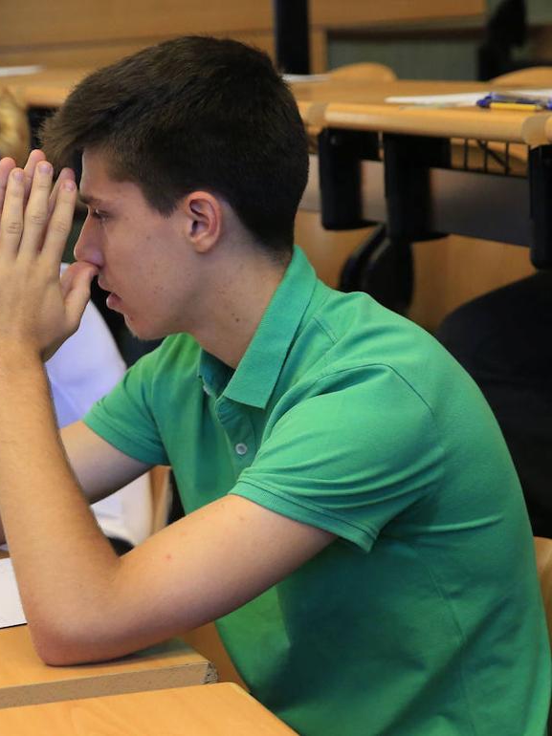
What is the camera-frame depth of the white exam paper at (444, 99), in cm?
353.6
